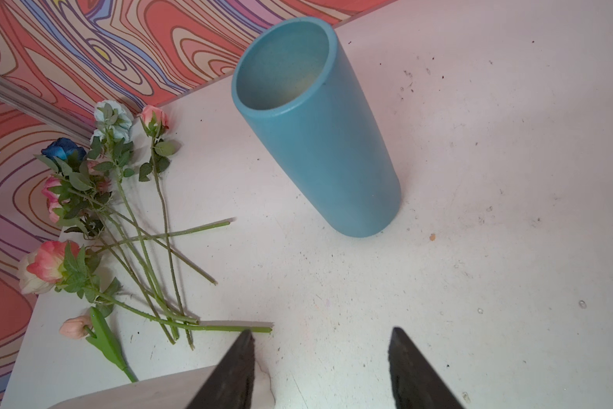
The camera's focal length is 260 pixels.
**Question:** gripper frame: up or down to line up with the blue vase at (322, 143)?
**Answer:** up

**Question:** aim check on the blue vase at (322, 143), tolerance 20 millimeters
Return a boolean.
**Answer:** False

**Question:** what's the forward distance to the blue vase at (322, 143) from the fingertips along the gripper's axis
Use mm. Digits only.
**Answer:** 100

